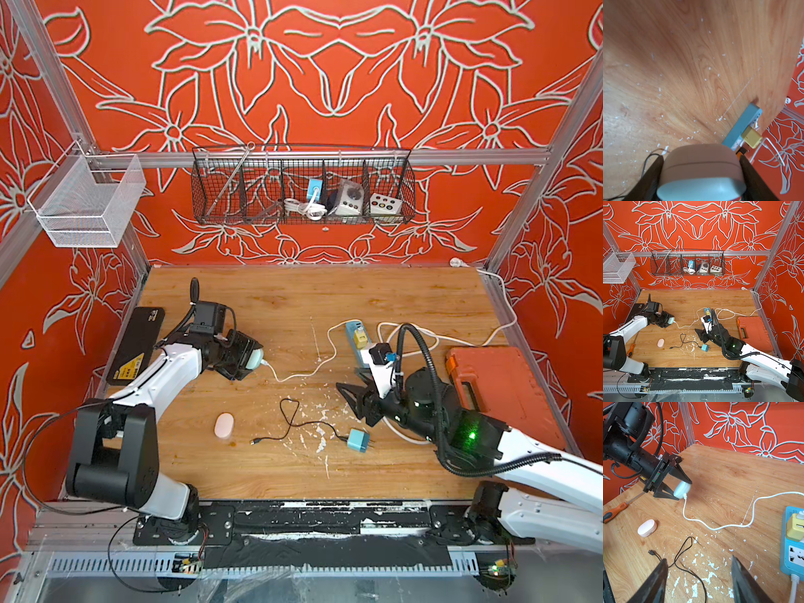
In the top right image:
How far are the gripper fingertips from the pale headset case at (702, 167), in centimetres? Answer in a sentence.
From the fingertips, the distance to the pale headset case at (702, 167) comes to 2.9 cm.

